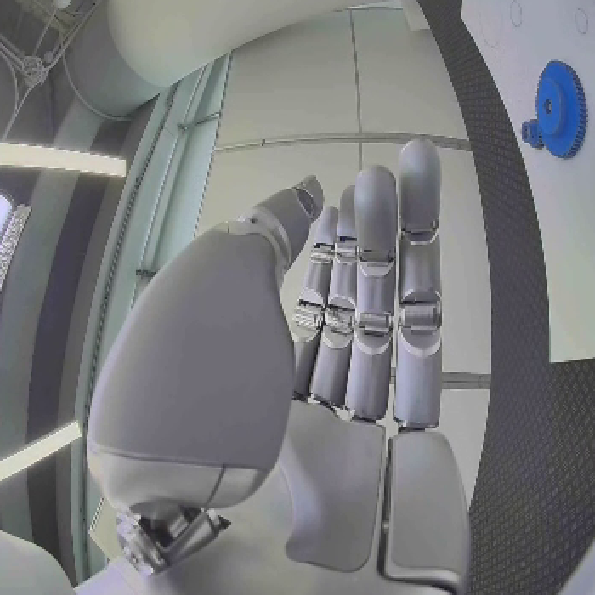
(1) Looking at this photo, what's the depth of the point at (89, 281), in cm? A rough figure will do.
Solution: Roughly 117 cm
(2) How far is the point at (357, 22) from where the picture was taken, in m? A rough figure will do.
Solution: Roughly 0.97 m
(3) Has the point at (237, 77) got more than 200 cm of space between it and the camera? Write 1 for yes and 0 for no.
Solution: 0
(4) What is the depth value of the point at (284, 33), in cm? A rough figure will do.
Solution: Roughly 119 cm
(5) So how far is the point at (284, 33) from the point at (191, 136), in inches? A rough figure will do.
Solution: Roughly 47 in
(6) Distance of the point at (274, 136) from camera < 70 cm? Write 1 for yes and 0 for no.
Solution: 0
